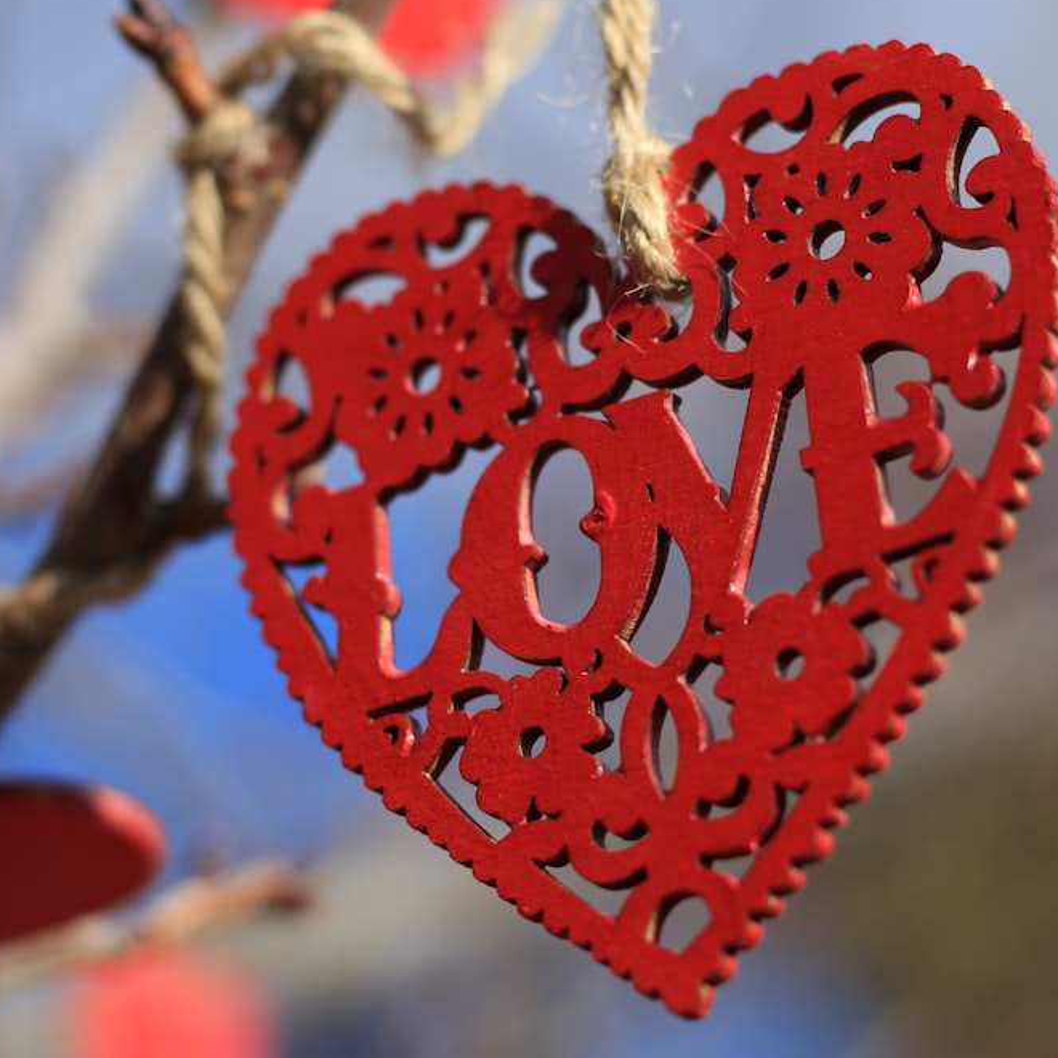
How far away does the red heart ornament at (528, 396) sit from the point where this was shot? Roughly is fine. approximately 0.22 metres
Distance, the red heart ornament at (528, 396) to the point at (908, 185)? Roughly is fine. approximately 0.04 metres
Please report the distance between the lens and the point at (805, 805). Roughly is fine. approximately 0.20 metres
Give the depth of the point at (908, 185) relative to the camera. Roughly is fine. approximately 0.20 metres
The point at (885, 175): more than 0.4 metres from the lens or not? no
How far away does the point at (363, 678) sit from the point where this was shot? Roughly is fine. approximately 0.22 metres
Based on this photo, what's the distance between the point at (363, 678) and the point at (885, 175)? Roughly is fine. approximately 0.06 metres
